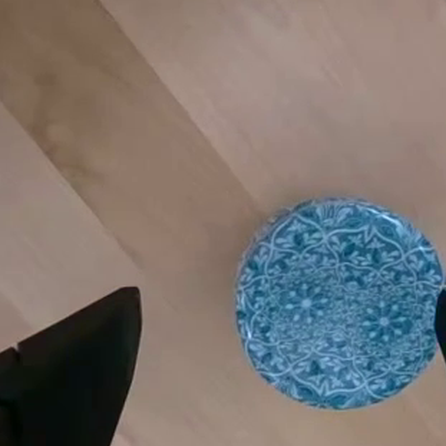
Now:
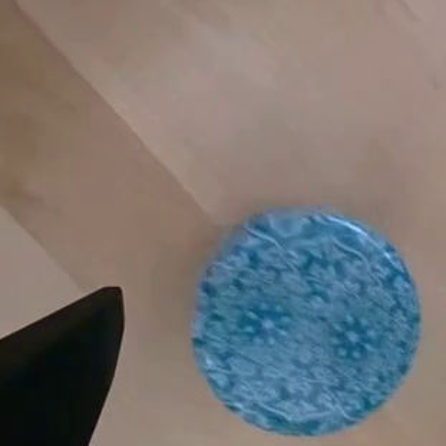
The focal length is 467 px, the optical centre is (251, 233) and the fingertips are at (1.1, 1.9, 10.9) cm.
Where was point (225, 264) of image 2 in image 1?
[272, 245]
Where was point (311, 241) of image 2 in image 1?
[353, 230]
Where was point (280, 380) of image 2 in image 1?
[313, 356]
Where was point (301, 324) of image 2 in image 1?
[337, 306]
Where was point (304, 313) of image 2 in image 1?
[340, 296]
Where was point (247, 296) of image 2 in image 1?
[289, 276]
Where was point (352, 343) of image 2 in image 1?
[383, 327]
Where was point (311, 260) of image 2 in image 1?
[352, 247]
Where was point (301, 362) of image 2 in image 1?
[334, 340]
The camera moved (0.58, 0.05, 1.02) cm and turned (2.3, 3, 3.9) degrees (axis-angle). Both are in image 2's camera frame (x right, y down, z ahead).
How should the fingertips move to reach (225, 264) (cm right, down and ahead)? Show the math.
Match in image 1: (272, 245)
Lens distortion: small
Without the rotation = (272, 245) rotated by (-2.3, -3, -3.9) degrees = (249, 263)
Parallax in x = 249 - 225 = 24 px
Pixels from centre = 249 - 251 = -2 px
Depth = (focal length · move right - pixels from centre · move ahead) / parallax = (467 · 0.58 - (-2) · 1.02) / 24 = (270.86 - (-2.04)) / 24 = 272.9 / 24 = 11.4 cm
Right of the camera = (x - centre x) · depth / focal length = (225 - 251) · 11.4 / 467 = -0.6 cm
Down from the camera = (y - centre y) · depth / focal length = (264 - 233) · 11.4 / 467 = 0.8 cm
Offset = (right, down, depth) - fingertips = (-0.6, 0.8, 11.4) - (1.1, 1.9, 10.9) = (-1.7, -1.1, 0.5) cm
Would the fingertips close on that exact spot? maybe
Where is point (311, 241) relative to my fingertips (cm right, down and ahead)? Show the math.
Match in image 1: (353, 230)
Lens distortion: small
Without the rotation = (353, 230) rotated by (-2.3, -3, -3.9) degrees = (328, 243)
Parallax in x = 328 - 311 = 17 px
Pixels from centre = 328 - 251 = 77 px
Depth = (focal length · move right - pixels from centre · move ahead) / parallax = (467 · 0.58 - 77 · 1.02) / 17 = (270.86 - 78.54) / 17 = 192.32 / 17 = 11.3 cm
Right of the camera = (x - centre x) · depth / focal length = (311 - 251) · 11.3 / 467 = 1.5 cm
Down from the camera = (y - centre y) · depth / focal length = (241 - 233) · 11.3 / 467 = 0.2 cm
Offset = (right, down, depth) - fingertips = (1.5, 0.2, 11.3) - (1.1, 1.9, 10.9) = (0.4, -1.7, 0.4) cm
Would the fingertips close on that exact spot? maybe
